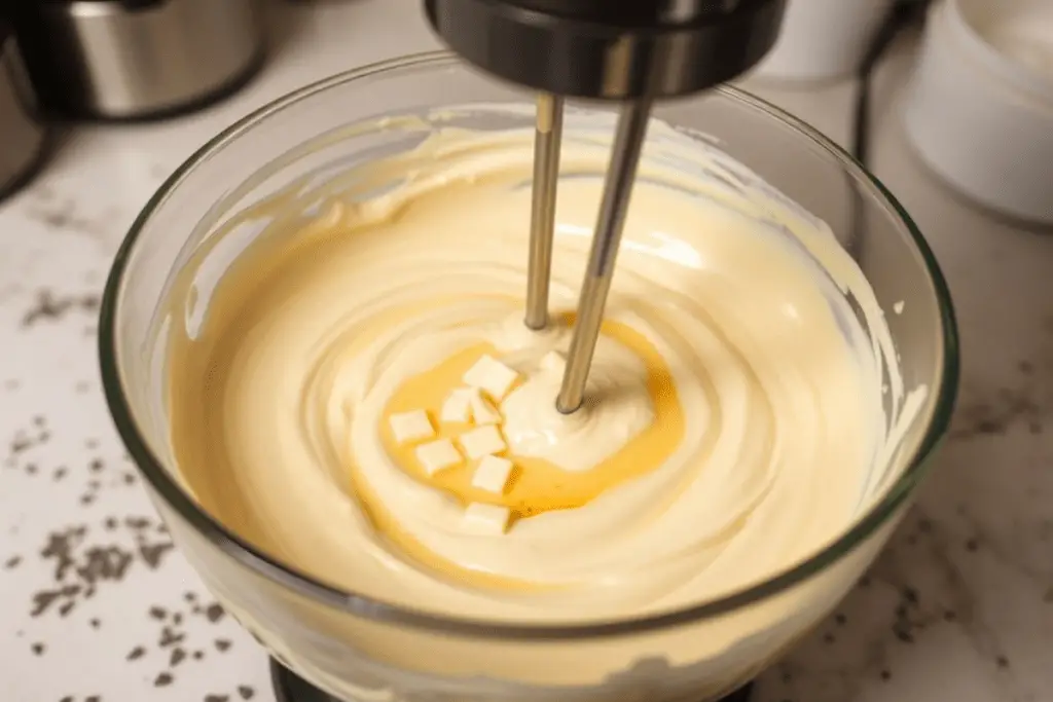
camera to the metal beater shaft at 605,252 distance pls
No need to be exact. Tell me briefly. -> Approximately 46 centimetres.
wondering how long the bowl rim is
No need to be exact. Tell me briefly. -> About 23 centimetres.
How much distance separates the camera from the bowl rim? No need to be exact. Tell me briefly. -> Maybe 41 centimetres.
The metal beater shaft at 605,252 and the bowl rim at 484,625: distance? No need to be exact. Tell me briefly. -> Roughly 12 centimetres in a straight line.
